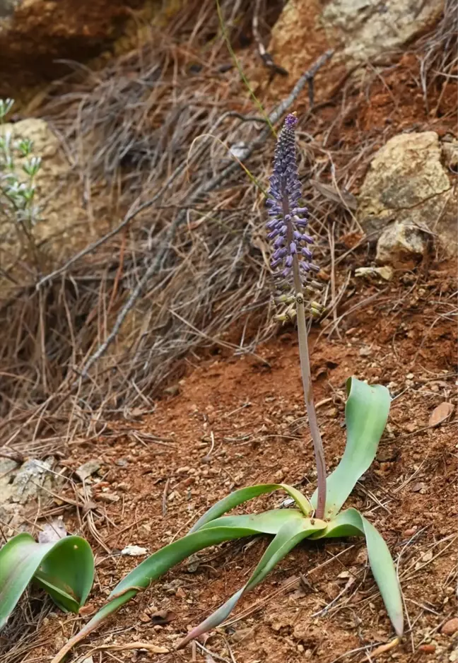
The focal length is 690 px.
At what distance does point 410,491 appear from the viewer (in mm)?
2068

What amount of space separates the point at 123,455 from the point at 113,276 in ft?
4.41

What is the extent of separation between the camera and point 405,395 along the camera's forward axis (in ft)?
7.97

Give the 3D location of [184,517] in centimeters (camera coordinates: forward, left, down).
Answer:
(232, 15, 62)

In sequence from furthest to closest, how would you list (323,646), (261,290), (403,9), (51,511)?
1. (403,9)
2. (261,290)
3. (51,511)
4. (323,646)

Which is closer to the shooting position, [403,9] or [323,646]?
[323,646]

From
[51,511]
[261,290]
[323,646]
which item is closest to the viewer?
[323,646]

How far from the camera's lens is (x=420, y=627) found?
167 centimetres

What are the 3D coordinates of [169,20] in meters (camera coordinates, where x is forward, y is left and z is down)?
(4.74, 0.40, -2.12)

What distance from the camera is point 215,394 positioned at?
2848mm

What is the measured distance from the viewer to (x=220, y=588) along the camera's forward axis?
6.57 feet

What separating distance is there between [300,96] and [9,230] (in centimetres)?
194

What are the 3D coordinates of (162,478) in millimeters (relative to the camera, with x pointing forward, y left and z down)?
(2520, 240, 533)

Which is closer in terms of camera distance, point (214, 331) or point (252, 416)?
point (252, 416)

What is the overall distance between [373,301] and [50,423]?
4.98 feet

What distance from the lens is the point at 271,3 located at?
433cm

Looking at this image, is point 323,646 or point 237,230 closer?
point 323,646

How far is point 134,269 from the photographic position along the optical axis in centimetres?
366

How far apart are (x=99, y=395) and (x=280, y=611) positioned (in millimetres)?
1584

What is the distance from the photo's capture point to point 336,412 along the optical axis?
8.19 ft

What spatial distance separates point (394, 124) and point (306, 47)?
38.4 inches

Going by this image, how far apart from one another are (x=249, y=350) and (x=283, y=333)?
0.52 feet

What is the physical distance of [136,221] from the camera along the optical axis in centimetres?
390
